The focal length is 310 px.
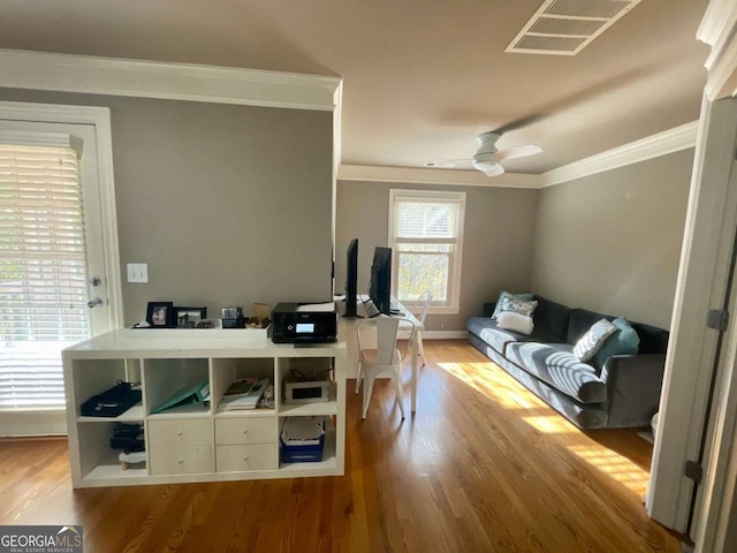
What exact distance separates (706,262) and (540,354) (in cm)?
160

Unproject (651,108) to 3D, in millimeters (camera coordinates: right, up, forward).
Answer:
(2059, 1220, 2244)

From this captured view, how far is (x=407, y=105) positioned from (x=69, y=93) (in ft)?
6.92

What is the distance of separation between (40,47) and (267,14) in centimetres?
137

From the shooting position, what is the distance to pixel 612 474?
1882mm

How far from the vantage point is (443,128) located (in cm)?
271

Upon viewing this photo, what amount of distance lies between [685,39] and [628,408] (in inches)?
91.5

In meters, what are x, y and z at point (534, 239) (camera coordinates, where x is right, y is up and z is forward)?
(2.45, 0.55, 4.54)

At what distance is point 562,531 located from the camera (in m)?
1.48

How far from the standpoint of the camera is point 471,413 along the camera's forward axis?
252cm

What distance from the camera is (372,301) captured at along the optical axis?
2.93 m

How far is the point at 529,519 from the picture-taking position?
1551mm

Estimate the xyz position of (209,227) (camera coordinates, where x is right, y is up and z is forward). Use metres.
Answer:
(-1.04, 0.32, 2.01)

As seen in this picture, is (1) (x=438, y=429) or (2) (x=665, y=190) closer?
(1) (x=438, y=429)

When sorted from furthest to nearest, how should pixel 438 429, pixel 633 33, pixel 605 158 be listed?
pixel 605 158
pixel 438 429
pixel 633 33

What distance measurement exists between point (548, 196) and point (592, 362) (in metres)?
2.56

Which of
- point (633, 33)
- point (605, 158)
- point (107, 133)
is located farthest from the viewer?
point (605, 158)

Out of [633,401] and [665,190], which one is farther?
[665,190]

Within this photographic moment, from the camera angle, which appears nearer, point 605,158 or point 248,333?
point 248,333

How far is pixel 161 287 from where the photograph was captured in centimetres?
201

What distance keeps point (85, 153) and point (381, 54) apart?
1.87 metres

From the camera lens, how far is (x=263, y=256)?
2066mm

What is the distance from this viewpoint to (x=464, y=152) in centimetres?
346
